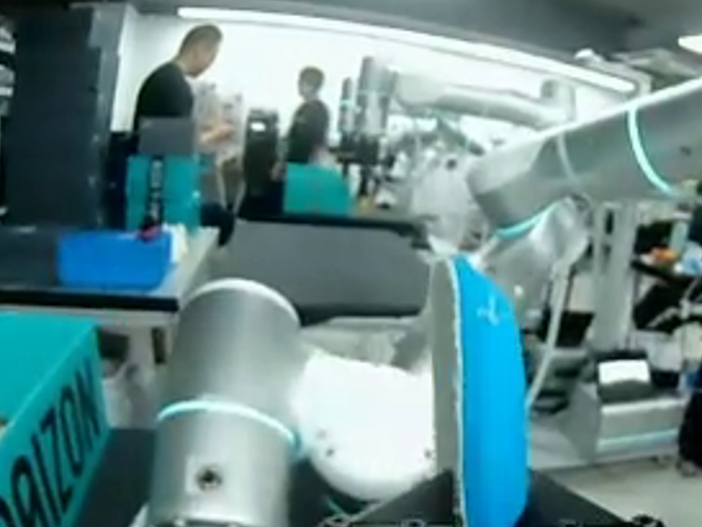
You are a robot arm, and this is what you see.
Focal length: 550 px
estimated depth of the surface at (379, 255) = 202cm
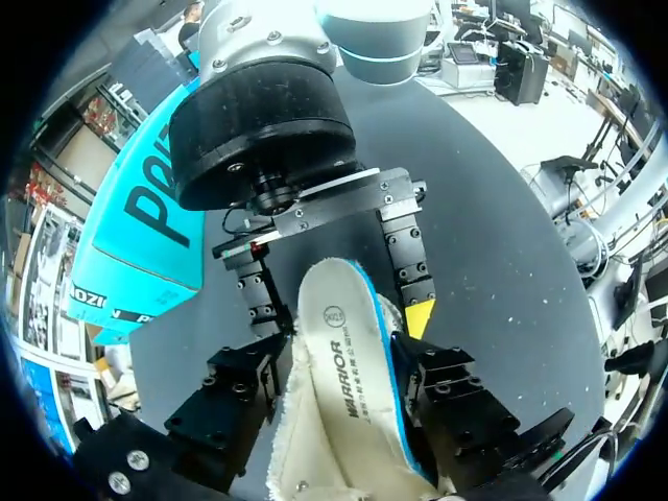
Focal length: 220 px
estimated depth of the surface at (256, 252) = 13cm
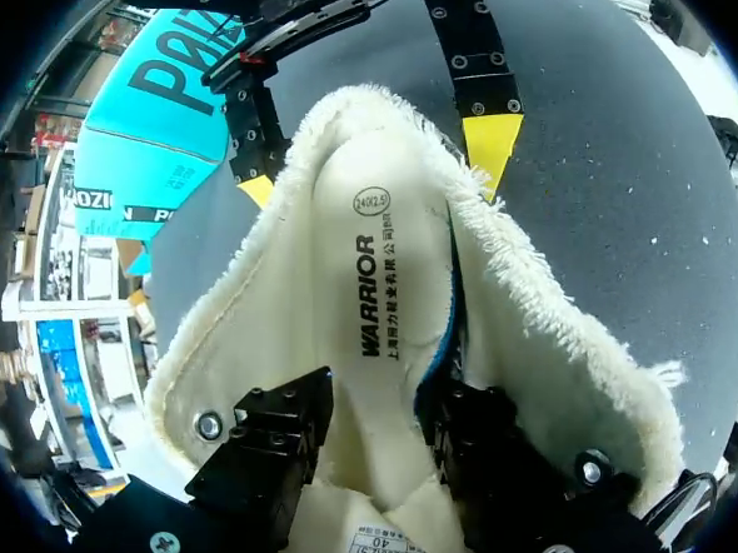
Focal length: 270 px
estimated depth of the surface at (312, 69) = 16cm
